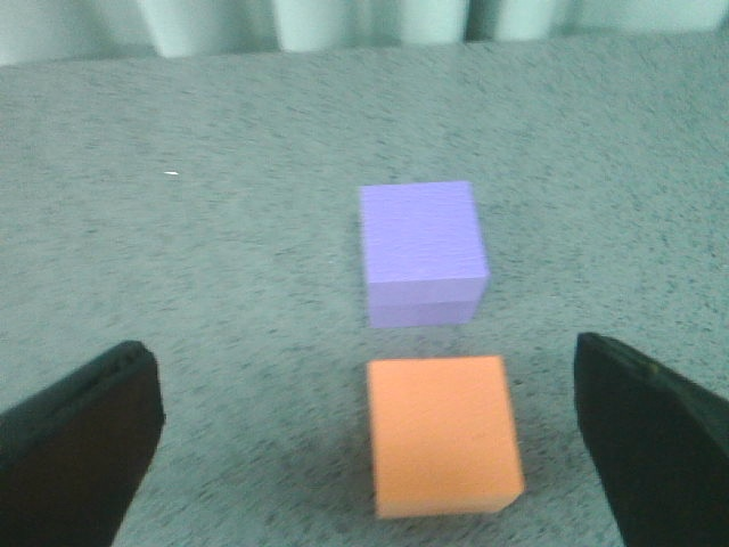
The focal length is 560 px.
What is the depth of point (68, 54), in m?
0.451
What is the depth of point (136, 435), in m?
0.085
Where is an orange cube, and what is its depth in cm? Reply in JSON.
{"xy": [441, 416], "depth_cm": 23.8}
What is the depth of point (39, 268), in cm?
34.5
